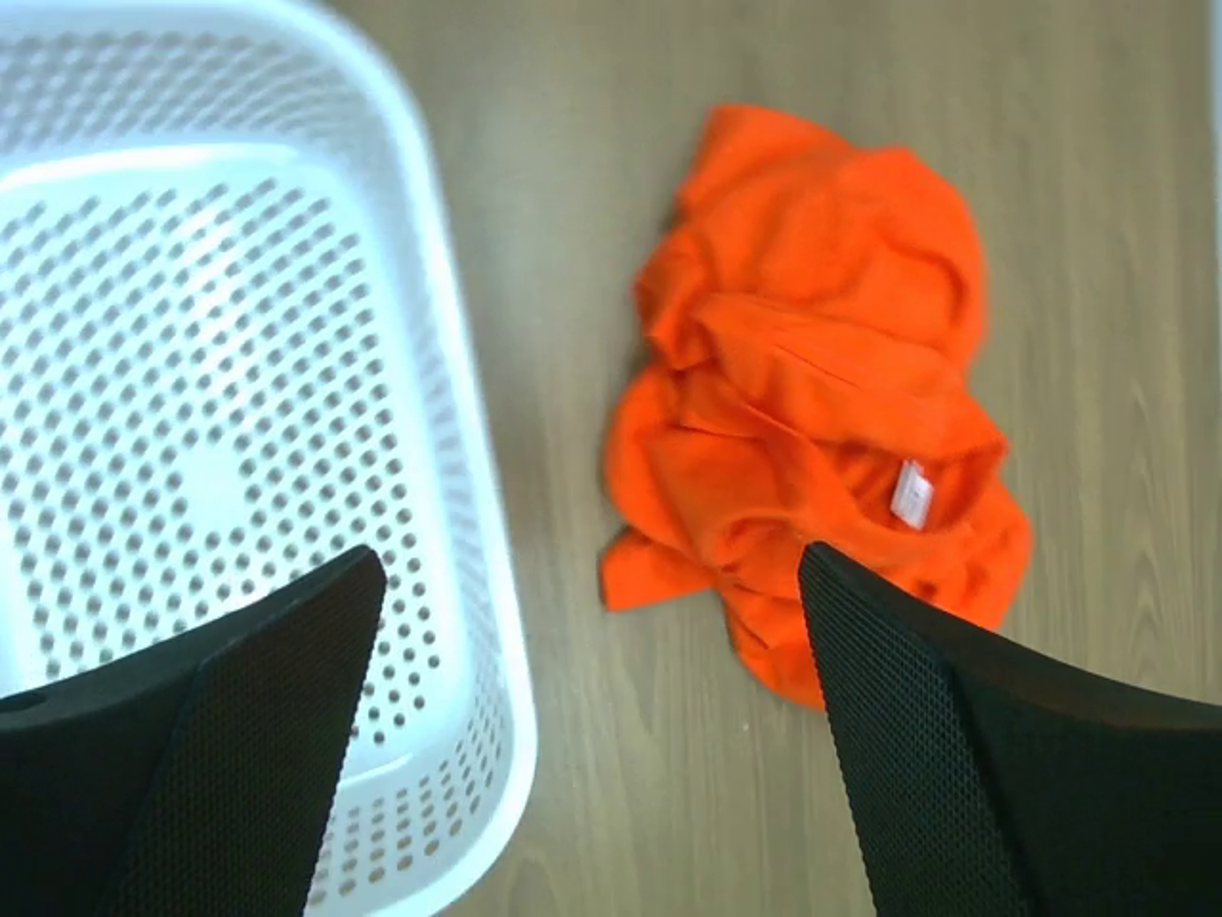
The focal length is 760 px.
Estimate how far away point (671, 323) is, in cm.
33.8
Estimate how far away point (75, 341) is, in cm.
31.6
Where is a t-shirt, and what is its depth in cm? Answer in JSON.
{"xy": [802, 383], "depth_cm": 32.2}
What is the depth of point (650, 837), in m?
0.391
